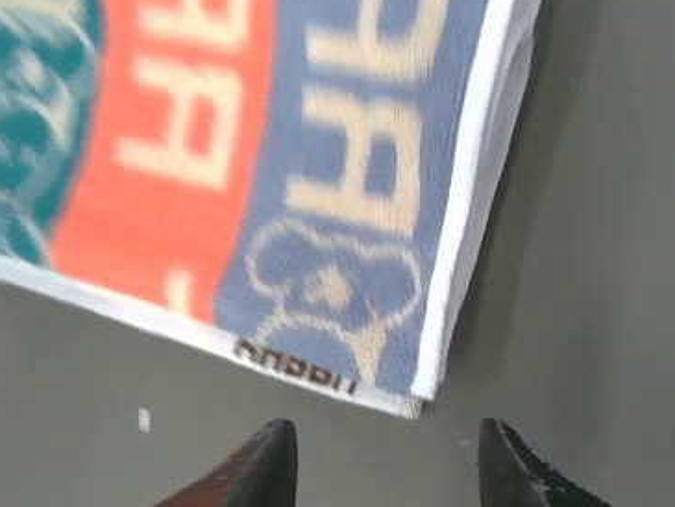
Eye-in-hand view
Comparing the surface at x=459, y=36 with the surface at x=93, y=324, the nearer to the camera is the surface at x=459, y=36.
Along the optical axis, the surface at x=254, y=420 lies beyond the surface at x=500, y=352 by 1.2in.
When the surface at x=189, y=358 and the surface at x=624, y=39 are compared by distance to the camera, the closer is the surface at x=624, y=39.
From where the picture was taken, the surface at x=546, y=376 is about 7.8in away.
